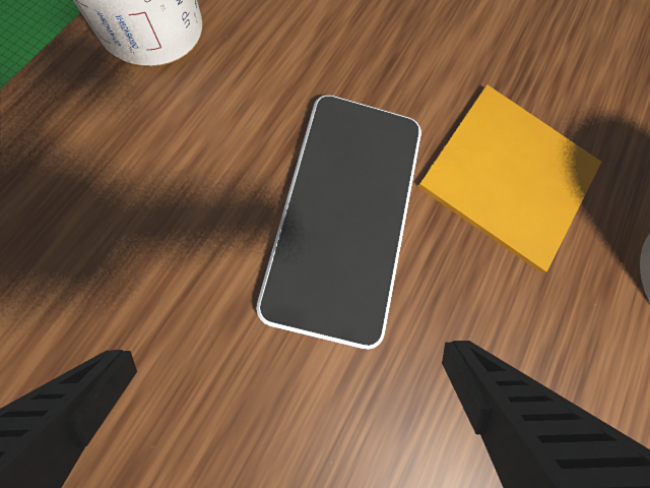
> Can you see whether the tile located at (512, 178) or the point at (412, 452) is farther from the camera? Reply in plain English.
The tile located at (512, 178) is deeper.
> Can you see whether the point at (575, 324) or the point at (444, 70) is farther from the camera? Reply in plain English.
The point at (444, 70) is deeper.
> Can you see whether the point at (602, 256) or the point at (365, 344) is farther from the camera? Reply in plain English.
The point at (602, 256) is deeper.
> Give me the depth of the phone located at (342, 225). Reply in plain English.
Estimated at 19.3 centimeters.
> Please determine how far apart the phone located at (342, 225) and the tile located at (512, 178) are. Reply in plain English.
About 12.2 centimeters, straight-line.
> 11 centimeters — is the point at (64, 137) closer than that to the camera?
no
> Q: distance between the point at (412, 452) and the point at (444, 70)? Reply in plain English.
Around 25.0 centimeters.
